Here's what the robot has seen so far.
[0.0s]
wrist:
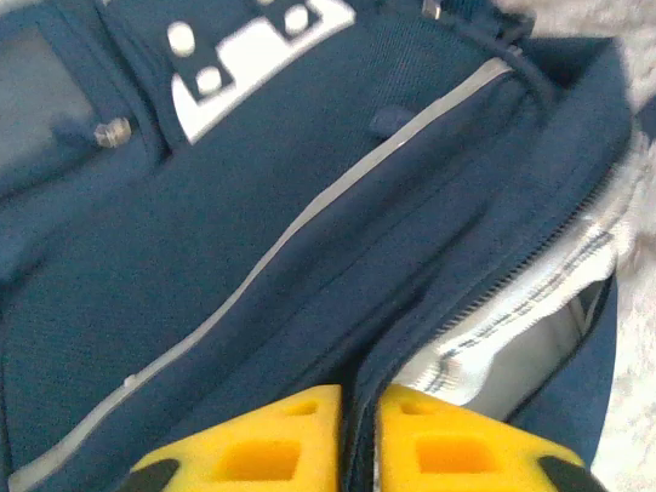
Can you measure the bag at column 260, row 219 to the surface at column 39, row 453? 138 mm
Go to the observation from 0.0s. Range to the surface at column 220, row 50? 284 mm
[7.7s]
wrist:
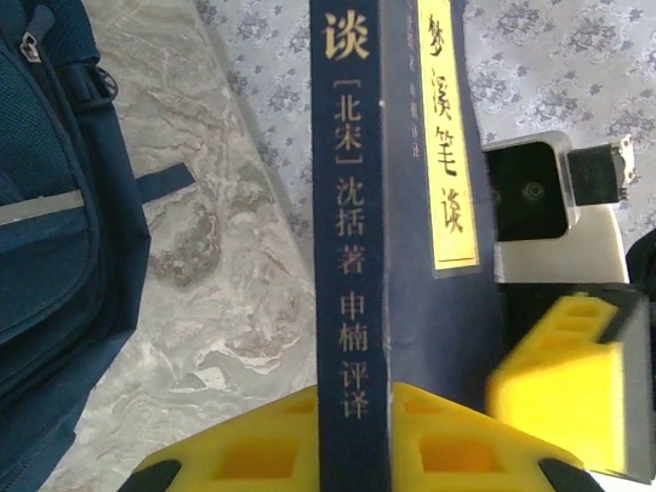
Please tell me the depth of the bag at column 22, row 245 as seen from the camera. 242 mm
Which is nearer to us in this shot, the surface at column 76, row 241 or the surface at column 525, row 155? the surface at column 525, row 155
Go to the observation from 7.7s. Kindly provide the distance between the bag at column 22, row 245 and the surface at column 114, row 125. 124 mm
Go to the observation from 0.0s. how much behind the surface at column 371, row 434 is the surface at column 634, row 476 181 mm
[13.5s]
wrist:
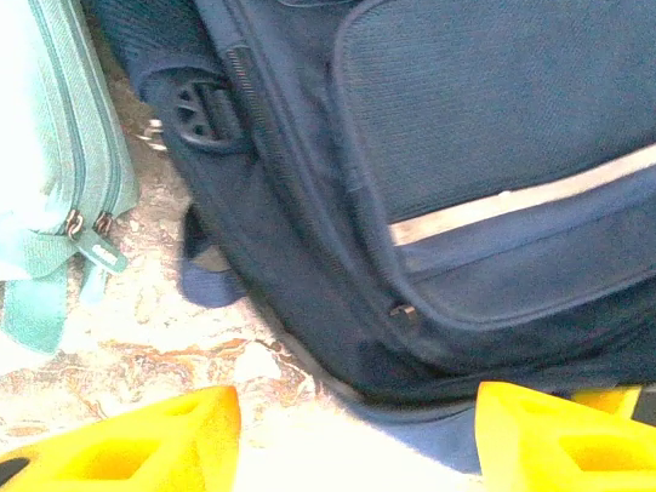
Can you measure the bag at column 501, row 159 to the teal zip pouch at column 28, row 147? 193 mm
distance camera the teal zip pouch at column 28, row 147 163 mm
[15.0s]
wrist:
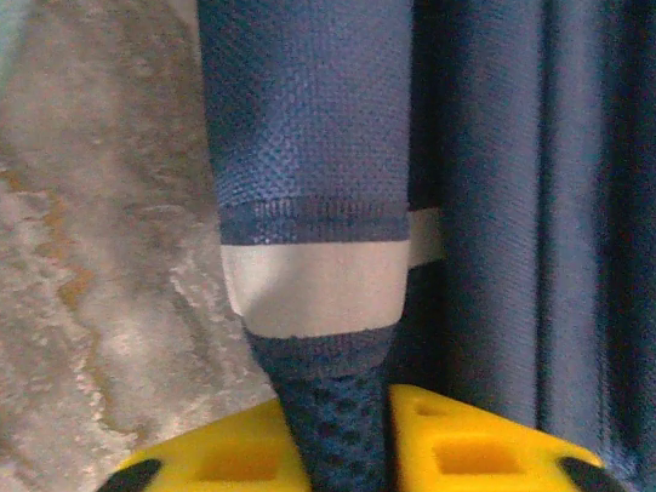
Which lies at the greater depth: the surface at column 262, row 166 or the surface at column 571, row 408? the surface at column 571, row 408
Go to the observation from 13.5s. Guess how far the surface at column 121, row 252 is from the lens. 218 mm
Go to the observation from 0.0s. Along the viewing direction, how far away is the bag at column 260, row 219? 242 mm
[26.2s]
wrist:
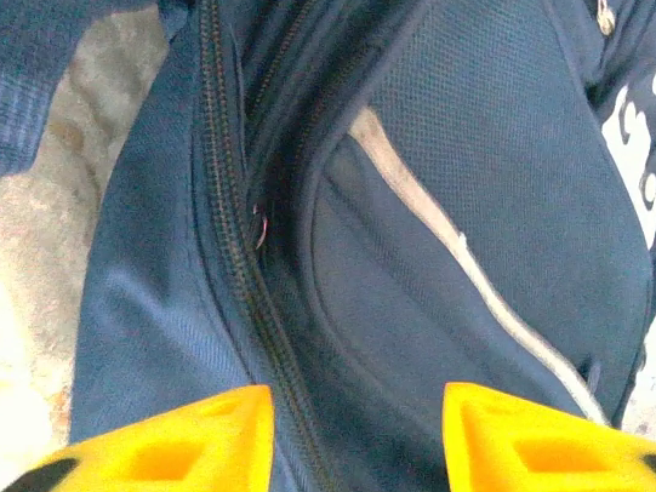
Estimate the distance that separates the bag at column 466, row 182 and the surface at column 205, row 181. 98 mm
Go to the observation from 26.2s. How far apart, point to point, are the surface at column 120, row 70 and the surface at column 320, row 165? 81 mm
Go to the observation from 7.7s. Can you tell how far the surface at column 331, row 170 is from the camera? 59 mm
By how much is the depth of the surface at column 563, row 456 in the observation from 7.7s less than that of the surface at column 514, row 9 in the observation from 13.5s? 170 mm
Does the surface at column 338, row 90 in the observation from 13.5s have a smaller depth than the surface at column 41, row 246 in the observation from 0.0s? yep
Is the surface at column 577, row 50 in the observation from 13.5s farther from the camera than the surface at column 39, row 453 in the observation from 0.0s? yep
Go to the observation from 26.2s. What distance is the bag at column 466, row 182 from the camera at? 167 mm
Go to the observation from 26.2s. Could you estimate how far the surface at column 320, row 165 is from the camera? 126 mm
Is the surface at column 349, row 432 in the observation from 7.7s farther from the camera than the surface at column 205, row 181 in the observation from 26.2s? nope
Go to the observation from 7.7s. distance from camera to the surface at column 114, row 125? 333 mm
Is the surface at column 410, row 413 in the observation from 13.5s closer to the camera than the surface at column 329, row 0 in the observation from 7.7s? nope
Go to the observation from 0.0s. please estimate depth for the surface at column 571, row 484 56 mm
